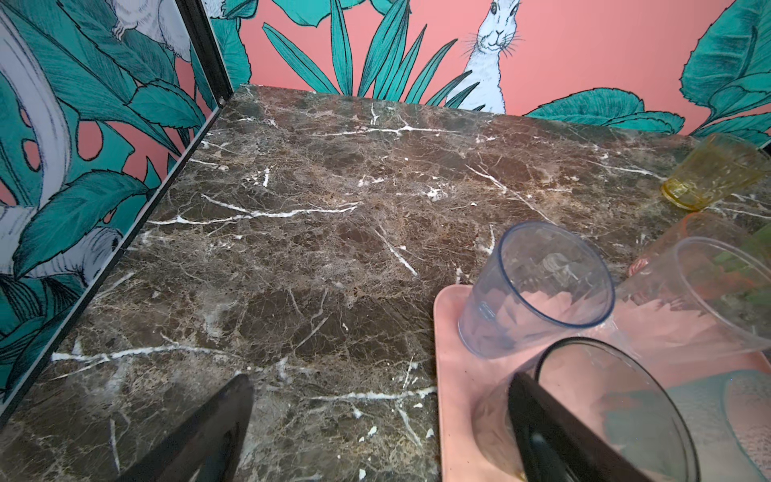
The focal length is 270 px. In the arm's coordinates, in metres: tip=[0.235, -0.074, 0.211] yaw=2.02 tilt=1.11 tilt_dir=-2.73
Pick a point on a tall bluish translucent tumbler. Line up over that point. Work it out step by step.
Tall bluish translucent tumbler: pixel (566, 288)
Where the gripper would land: (354, 429)
Error right in the image ≈ 0.170 m
Error up in the image ≈ 0.087 m
Image right, in the arm's axes = (cos(yaw), sin(yaw)) = (cos(2.02), sin(2.02)) = (-0.434, 0.901)
Image up, in the arm's axes = (-sin(yaw), cos(yaw)) = (-0.901, -0.434)
Move = error right × image right + error up × image up = 0.170 × (-0.434, 0.901) + 0.087 × (-0.901, -0.434) = (-0.152, 0.115) m
Goal = tip + move = (0.235, -0.074) + (-0.152, 0.115) = (0.083, 0.041) m
Distance to move = √((-0.152)² + 0.115²) = 0.191 m
Lined up before moving (within 0.02 m)? 0.191 ≥ 0.02, so no
